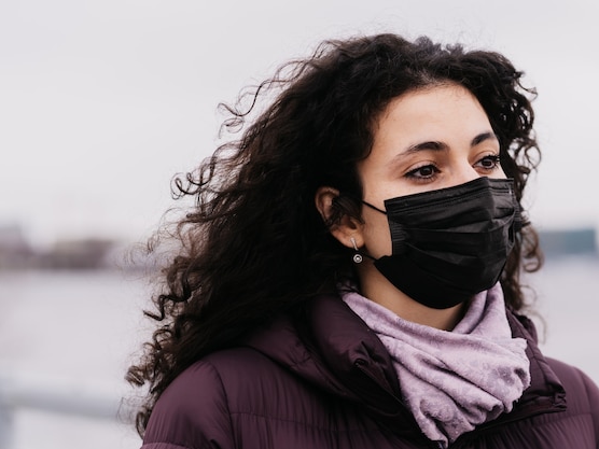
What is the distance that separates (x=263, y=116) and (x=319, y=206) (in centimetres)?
26

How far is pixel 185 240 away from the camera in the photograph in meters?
2.45

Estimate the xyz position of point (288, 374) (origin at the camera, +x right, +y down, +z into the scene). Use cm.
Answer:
(-3, 34, 212)

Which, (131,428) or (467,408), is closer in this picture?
(467,408)

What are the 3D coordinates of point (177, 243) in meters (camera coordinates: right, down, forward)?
(-0.32, 0.05, 2.48)

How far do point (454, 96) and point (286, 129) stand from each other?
0.40 meters

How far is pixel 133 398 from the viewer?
8.77 feet

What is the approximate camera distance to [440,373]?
2.08 m

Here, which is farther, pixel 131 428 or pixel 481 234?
pixel 131 428

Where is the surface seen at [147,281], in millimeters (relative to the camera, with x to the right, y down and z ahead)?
(-424, 159, 2633)

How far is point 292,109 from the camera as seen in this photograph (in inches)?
89.1

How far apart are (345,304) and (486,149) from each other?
489 mm

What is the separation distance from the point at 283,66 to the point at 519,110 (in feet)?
2.11

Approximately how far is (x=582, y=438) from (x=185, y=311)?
1.00m

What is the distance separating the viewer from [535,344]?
234cm

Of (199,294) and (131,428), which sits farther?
(131,428)

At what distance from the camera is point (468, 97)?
2240 millimetres

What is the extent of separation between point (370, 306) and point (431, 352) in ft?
0.59

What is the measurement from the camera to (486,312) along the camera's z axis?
2.28 meters

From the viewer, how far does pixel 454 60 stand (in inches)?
90.3

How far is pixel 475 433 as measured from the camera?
83.4 inches
